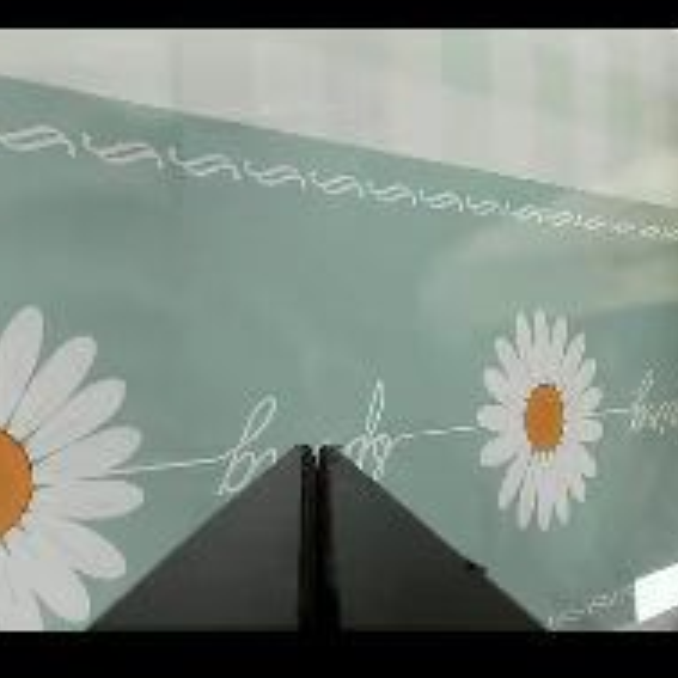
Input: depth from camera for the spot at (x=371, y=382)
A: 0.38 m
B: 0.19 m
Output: A
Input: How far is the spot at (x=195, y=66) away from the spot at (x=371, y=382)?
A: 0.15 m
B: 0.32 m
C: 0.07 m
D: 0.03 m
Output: A
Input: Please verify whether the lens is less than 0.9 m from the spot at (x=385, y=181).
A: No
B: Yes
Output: B
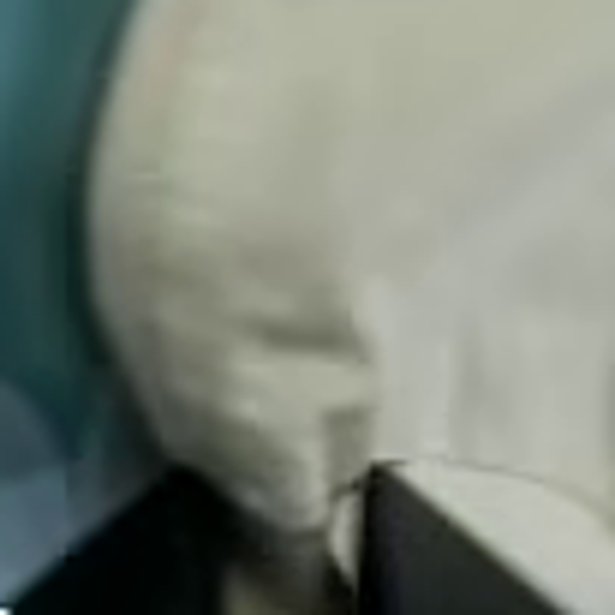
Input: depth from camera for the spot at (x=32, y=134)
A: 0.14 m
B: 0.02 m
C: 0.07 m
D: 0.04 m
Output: A
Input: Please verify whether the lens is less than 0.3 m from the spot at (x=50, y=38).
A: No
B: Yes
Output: B
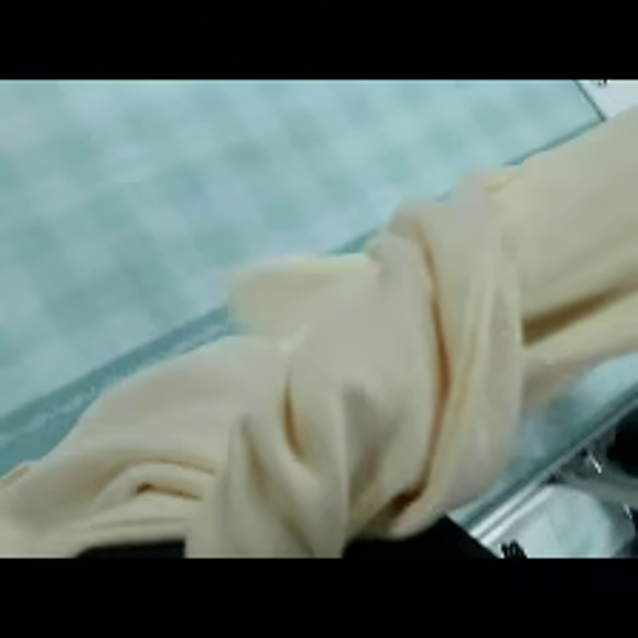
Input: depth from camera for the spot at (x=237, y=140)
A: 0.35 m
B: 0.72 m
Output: B
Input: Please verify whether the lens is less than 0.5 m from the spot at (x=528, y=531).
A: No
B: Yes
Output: A
